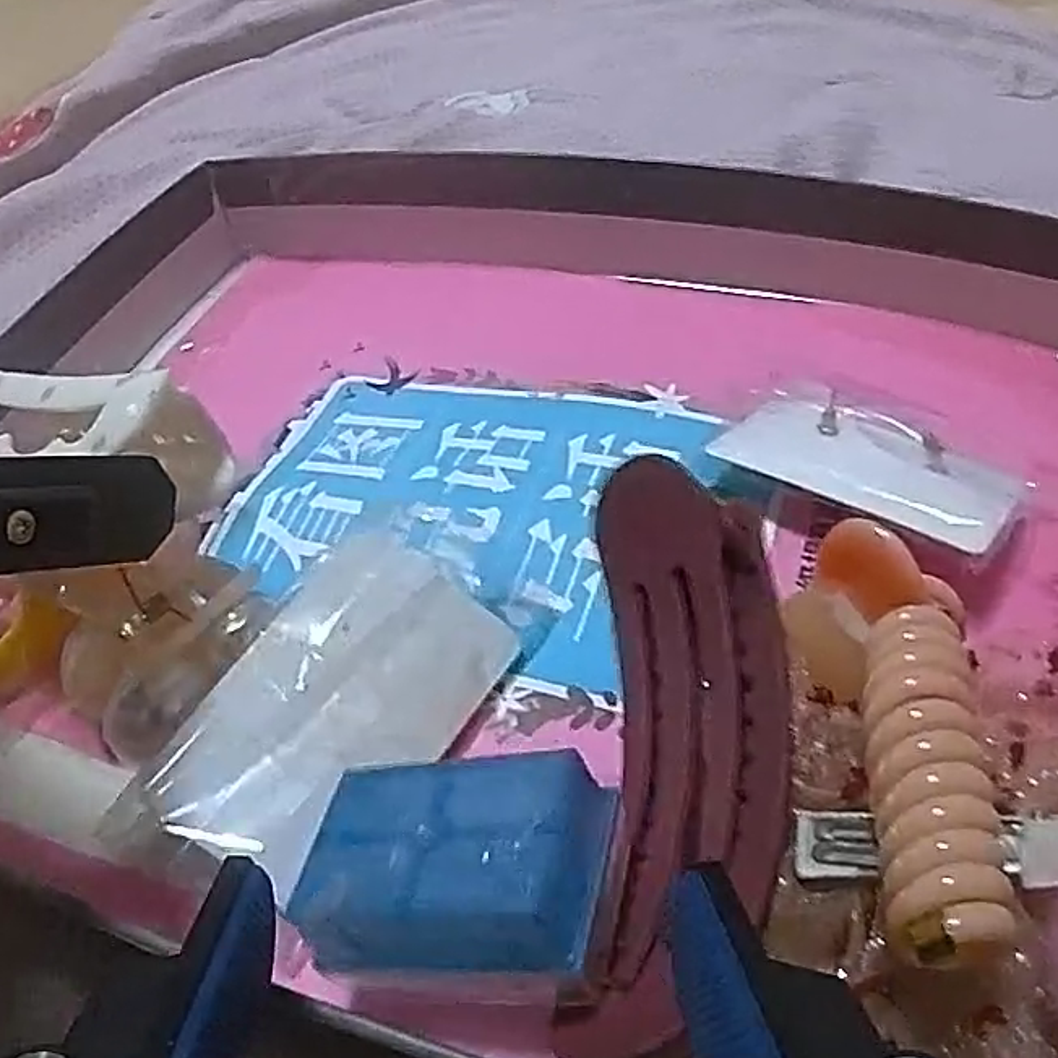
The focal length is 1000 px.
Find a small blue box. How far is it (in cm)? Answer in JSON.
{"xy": [440, 873], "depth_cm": 13.1}
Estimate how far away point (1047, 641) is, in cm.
17.5
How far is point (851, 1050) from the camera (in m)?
0.080
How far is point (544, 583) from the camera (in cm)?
20.2
